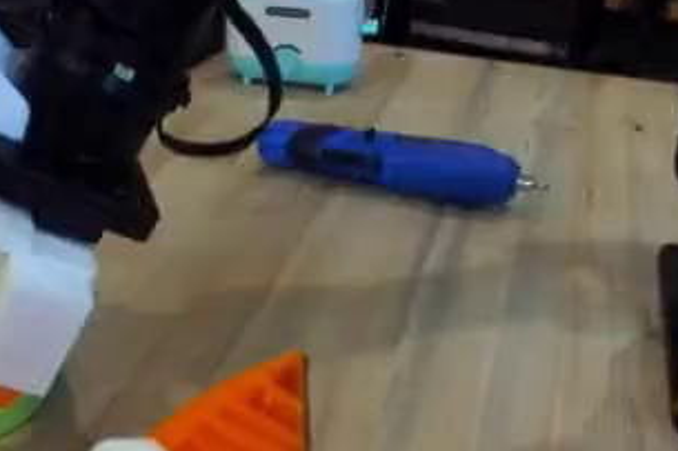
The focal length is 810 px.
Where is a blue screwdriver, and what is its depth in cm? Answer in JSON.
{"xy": [452, 172], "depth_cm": 59.4}
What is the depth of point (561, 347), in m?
0.48
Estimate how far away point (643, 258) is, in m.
0.57
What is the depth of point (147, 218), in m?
0.32
